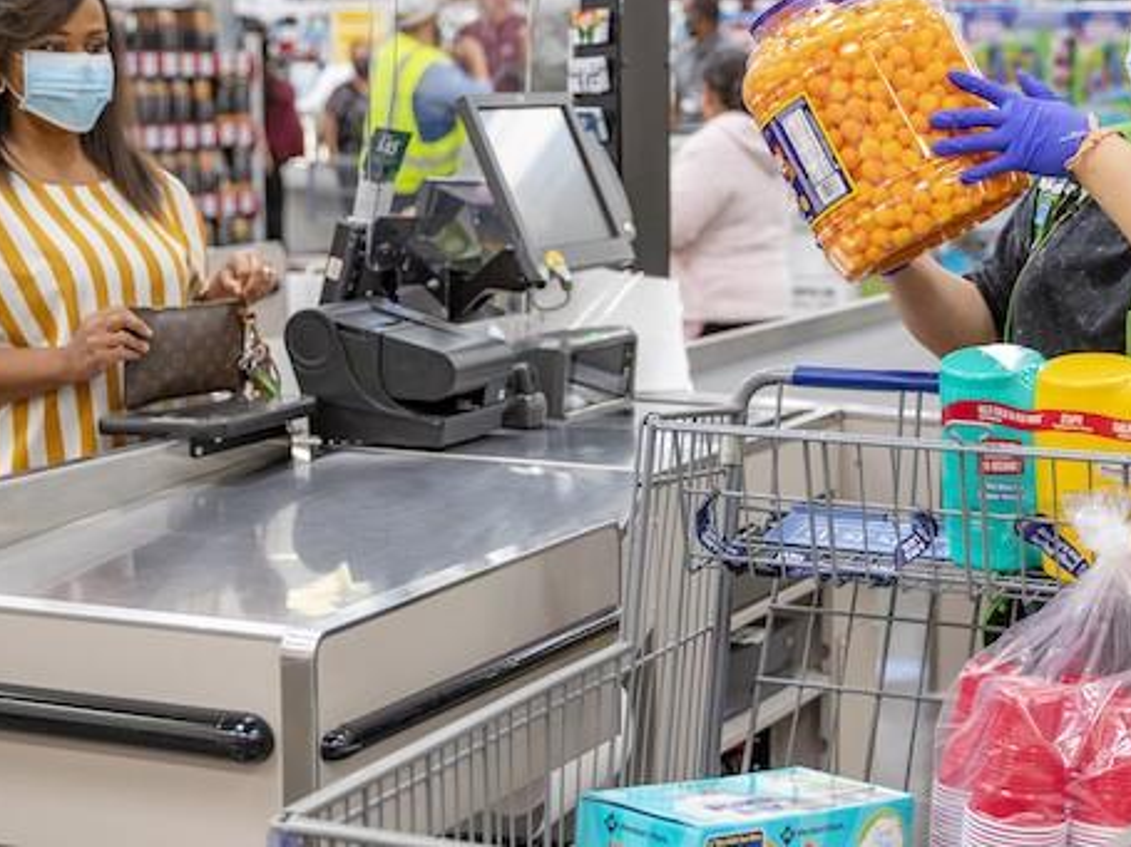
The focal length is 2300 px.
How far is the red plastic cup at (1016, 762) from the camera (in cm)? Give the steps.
Opposite edges: (1019, 677), (1014, 846)
True size ≈ 13.0 cm
Size in the image = √((1019 − 1014)² + (846 − 677)²) = 169 px
Distance from the camera = focal length × true size ÷ size in the image = 2300 × 13.0 ÷ 169 = 176.9 cm
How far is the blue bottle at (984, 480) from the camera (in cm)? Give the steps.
Opposite edges: (993, 344), (988, 572)
True size ≈ 19.1 cm
Size in the image = √((993 − 988)² + (572 − 344)²) = 228 px
Distance from the camera = focal length × true size ÷ size in the image = 2300 × 19.1 ÷ 228 = 192.7 cm
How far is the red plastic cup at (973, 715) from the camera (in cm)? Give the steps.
Opposite edges: (992, 660), (939, 783)
True size ≈ 10.6 cm
Size in the image = √((992 − 939)² + (783 − 660)²) = 134 px
Distance from the camera = focal length × true size ÷ size in the image = 2300 × 10.6 ÷ 134 = 181.9 cm
